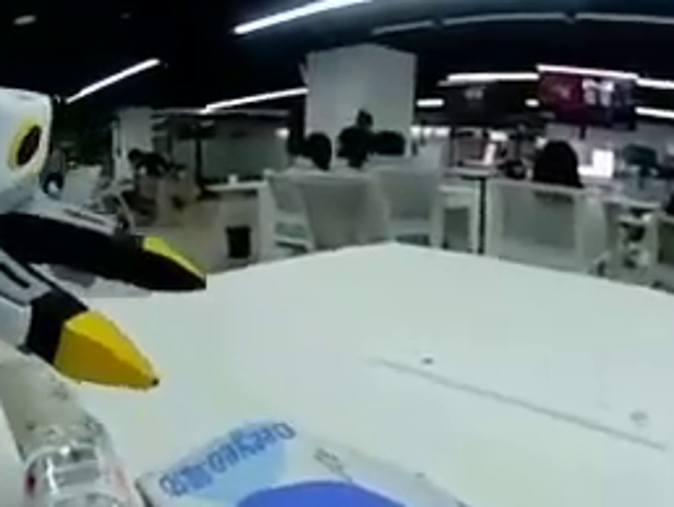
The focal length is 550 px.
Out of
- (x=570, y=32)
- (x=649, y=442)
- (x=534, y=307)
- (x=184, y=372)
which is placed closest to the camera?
(x=649, y=442)

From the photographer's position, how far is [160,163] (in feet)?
17.123

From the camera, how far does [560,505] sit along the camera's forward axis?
0.277 m

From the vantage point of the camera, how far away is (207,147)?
17.464ft

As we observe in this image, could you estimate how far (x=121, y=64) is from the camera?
5111 mm

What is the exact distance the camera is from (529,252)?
2.969 m

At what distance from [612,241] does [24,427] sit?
3.242 m

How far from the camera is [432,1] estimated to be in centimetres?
483.0

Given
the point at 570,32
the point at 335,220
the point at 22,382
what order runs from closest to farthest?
the point at 22,382, the point at 335,220, the point at 570,32

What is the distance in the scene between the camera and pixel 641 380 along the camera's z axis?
18.16 inches

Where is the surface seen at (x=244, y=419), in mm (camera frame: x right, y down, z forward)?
(-71, 122, 397)

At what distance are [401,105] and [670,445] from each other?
16.531 feet

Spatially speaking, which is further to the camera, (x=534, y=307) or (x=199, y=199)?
(x=199, y=199)

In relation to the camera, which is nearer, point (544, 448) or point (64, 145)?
point (544, 448)

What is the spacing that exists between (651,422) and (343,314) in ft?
1.273

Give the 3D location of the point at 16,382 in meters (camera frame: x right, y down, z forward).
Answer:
(-0.197, 0.067, 0.291)

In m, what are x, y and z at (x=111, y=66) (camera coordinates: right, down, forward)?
(-2.263, -2.002, 5.094)

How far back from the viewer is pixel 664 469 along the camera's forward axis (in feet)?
1.011

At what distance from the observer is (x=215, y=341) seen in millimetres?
581

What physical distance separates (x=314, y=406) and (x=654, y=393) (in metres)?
0.306

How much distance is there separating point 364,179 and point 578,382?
163.5 centimetres

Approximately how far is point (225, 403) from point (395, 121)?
495.4cm

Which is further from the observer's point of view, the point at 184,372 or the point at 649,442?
the point at 184,372
